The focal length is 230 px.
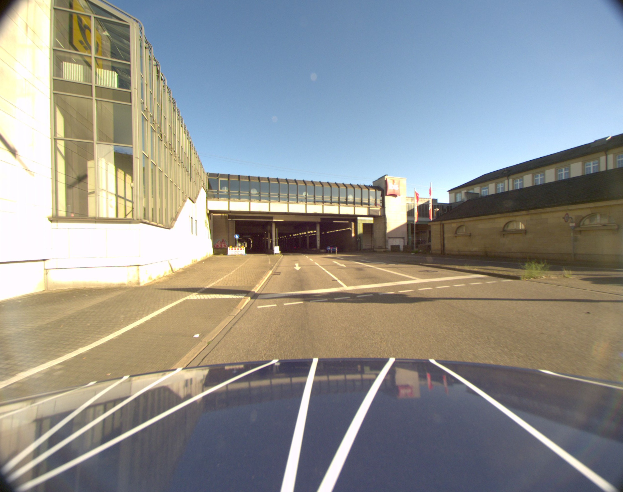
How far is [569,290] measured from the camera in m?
6.48

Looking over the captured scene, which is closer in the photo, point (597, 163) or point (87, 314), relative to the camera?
point (87, 314)

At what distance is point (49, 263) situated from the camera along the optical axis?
24.4 ft

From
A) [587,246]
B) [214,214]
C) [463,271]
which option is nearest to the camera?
[463,271]

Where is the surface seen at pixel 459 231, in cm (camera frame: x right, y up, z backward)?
(1700, 166, -2542)

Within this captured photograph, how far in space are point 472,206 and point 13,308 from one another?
29101mm

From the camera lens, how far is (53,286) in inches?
296

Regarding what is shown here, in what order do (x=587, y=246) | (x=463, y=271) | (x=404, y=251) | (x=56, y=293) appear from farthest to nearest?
(x=404, y=251) → (x=587, y=246) → (x=463, y=271) → (x=56, y=293)

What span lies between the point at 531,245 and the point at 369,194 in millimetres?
19944

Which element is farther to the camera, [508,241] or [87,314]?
[508,241]

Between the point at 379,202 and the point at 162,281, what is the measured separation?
29.9 metres

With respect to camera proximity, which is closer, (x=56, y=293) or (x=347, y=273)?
(x=56, y=293)

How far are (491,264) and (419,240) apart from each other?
39.8 metres

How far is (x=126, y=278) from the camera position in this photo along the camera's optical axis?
26.6 ft

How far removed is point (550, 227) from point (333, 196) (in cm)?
2345

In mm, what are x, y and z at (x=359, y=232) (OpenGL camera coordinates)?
(8802, 2498, -40738)

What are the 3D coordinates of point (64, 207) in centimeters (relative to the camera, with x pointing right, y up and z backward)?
(-856, 135, -808)

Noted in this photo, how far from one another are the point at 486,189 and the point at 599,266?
39535 mm

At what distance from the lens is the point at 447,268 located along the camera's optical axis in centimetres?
1190

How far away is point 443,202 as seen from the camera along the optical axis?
4644cm

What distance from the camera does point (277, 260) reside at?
74.8 feet

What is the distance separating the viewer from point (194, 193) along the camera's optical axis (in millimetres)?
19390

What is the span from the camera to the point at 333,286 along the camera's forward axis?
8779 mm
